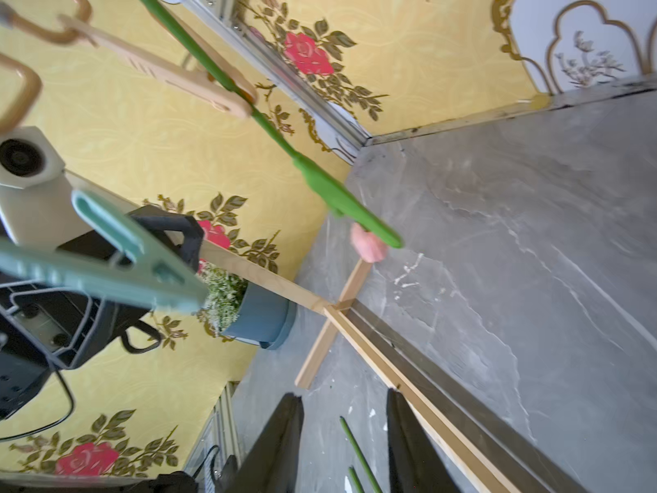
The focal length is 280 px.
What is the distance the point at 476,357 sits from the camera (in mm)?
288

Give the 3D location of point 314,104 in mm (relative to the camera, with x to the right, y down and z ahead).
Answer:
(-34, -335, 703)

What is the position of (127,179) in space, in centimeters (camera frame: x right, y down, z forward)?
(-43.2, -13.5, 60.9)

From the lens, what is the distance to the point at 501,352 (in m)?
0.272

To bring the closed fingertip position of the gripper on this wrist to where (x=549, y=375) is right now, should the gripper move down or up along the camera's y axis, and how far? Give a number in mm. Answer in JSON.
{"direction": "down", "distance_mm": 54}

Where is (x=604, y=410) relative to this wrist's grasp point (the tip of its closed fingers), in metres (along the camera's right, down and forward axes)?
(0.204, 0.064, 0.106)

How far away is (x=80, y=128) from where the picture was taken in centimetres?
56.3

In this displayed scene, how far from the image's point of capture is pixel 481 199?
1.217 feet

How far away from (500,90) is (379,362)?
40.9 cm

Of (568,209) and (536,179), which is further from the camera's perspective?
(536,179)

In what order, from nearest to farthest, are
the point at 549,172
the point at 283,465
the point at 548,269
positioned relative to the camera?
the point at 283,465
the point at 548,269
the point at 549,172

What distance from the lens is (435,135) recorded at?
1.683ft

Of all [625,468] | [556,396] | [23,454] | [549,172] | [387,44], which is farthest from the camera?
[23,454]

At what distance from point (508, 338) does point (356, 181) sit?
485 millimetres

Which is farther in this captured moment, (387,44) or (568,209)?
(387,44)

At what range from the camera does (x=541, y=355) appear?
24.5 cm

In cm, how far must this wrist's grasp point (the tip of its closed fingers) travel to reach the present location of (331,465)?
36.0

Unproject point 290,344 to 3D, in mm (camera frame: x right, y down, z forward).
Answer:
(-79, 195, 594)

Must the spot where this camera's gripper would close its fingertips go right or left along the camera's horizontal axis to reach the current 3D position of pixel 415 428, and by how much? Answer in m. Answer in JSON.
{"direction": "right", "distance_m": 0.021}

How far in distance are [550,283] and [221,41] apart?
0.743m

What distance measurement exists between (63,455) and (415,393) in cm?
87.1

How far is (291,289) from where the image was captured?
446mm

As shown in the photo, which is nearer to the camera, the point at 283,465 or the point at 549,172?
the point at 283,465

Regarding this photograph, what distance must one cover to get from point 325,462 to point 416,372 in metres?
0.184

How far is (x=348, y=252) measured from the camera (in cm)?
56.9

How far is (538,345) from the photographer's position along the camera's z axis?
0.824ft

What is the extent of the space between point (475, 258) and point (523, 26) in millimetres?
263
